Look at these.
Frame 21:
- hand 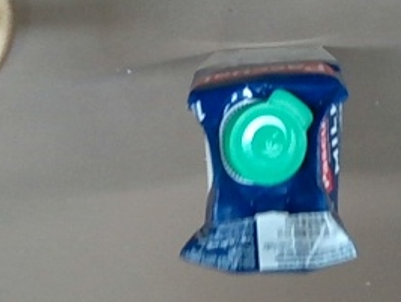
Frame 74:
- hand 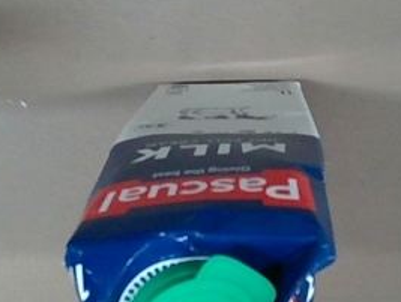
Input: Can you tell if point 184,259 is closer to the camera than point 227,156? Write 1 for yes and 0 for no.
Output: 1
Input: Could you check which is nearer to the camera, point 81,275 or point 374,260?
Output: point 81,275
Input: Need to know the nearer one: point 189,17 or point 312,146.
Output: point 312,146
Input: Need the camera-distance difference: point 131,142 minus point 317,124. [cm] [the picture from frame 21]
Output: 20.7
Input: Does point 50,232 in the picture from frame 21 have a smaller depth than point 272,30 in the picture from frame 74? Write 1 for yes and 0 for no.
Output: 0
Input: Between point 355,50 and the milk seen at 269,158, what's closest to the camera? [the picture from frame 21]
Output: milk seen at 269,158
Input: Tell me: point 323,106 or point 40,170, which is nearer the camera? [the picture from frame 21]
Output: point 323,106
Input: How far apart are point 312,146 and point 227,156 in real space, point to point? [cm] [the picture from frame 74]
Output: 3.0
